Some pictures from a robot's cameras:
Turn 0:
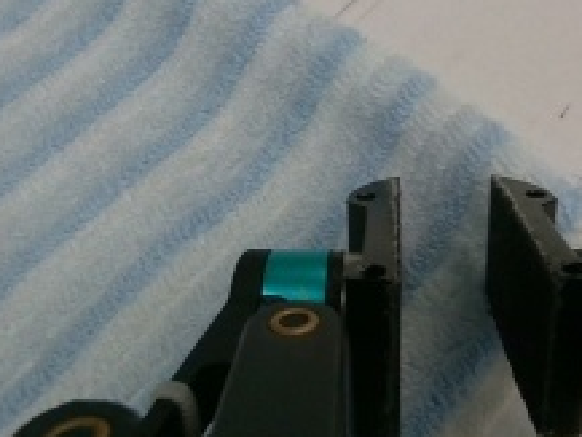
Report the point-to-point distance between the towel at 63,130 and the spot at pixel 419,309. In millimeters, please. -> approximately 92mm
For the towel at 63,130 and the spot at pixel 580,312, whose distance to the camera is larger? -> the towel at 63,130
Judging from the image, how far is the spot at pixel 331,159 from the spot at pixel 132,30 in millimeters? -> approximately 64mm
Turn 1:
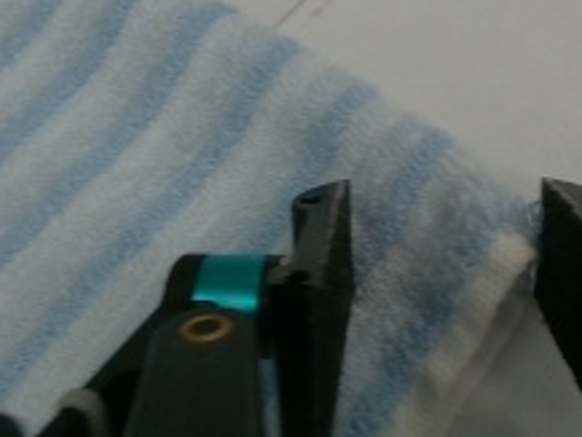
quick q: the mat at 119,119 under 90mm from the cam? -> no
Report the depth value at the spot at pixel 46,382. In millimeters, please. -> approximately 101mm
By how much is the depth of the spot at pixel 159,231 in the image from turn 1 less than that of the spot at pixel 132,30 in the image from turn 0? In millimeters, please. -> 37mm
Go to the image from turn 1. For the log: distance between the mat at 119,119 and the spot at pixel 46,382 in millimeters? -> approximately 48mm
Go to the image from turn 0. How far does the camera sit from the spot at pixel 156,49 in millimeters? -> approximately 135mm
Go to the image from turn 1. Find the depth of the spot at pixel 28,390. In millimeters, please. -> approximately 104mm
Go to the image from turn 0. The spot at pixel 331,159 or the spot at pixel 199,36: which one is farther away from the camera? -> the spot at pixel 199,36
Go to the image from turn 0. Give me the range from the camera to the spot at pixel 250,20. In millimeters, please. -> approximately 124mm
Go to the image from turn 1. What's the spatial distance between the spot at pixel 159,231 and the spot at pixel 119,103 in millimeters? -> approximately 31mm
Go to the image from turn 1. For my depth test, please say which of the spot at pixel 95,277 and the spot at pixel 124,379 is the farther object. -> the spot at pixel 95,277
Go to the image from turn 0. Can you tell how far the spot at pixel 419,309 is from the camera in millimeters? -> approximately 92mm
